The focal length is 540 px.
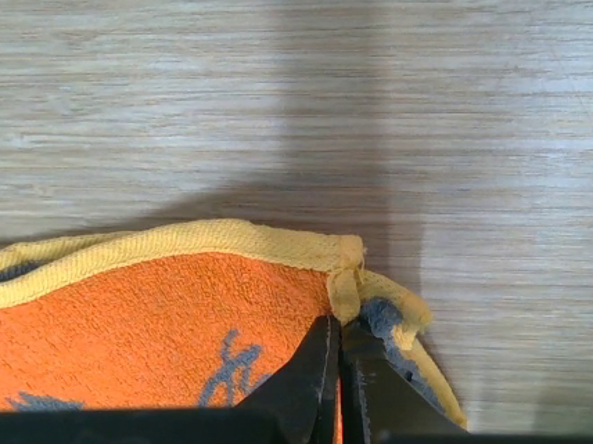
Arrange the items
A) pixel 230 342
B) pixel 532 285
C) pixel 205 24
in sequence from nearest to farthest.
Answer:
pixel 205 24
pixel 532 285
pixel 230 342

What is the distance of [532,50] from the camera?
13.2 cm

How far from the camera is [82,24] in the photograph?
15.2 cm

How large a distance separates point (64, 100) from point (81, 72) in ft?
0.036

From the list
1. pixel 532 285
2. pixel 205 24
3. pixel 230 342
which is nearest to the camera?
pixel 205 24

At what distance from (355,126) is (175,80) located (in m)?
0.051

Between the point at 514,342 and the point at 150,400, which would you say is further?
the point at 150,400

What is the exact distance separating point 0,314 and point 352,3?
0.527 ft

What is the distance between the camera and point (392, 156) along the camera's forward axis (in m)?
0.153

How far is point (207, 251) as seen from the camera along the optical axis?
0.172 metres

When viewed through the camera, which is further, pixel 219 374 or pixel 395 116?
pixel 219 374

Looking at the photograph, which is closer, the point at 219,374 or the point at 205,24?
the point at 205,24

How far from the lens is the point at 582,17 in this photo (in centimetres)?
12.6

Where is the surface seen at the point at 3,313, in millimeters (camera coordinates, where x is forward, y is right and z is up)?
(200, -103, -33)

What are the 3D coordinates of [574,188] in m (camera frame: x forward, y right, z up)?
(0.147, 0.079, 0.010)

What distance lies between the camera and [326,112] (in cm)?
15.1

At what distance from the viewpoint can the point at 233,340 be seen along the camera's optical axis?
18.6 cm

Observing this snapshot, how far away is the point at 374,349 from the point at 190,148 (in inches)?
3.39

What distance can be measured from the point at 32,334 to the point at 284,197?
10.9cm

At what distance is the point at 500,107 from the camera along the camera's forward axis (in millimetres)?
141

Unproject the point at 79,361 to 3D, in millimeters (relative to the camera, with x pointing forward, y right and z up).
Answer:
(203, -79, -51)

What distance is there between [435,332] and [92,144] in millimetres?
125

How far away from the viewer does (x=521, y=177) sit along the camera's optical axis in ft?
0.488
